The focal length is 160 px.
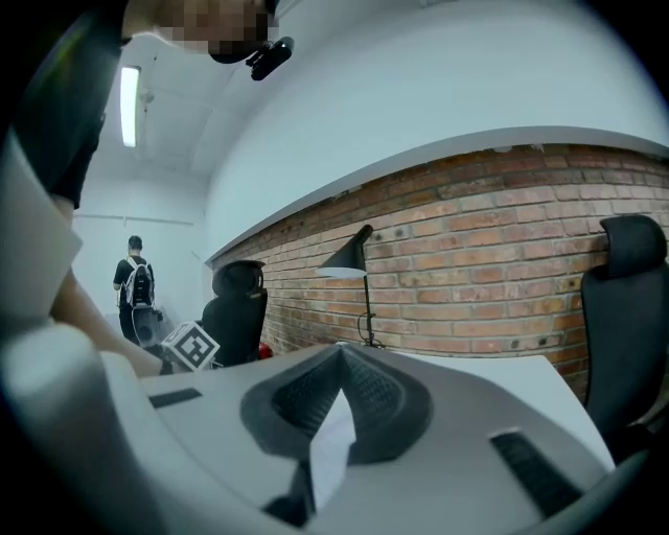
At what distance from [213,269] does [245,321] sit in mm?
2321

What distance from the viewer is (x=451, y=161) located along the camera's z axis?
0.437 m

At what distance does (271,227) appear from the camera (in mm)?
1091

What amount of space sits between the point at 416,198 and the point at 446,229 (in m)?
0.160

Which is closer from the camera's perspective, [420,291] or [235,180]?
[420,291]

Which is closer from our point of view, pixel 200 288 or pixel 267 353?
pixel 267 353

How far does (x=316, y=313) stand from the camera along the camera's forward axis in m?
0.816

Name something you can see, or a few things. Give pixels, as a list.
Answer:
- table (502, 371)

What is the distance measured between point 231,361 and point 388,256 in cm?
81.8

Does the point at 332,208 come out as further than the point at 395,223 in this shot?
Yes

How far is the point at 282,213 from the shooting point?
0.839 meters

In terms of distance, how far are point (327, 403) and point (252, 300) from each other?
75.0cm

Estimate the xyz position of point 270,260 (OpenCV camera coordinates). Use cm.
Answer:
(-50.9, -3.5, 109.6)

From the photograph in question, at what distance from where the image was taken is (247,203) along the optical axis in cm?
105.4

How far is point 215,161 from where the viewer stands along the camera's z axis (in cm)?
206.4

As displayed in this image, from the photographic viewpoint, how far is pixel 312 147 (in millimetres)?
642

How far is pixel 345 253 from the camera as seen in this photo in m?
0.446

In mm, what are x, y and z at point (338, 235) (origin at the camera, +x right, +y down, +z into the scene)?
(-7, -142, 734)
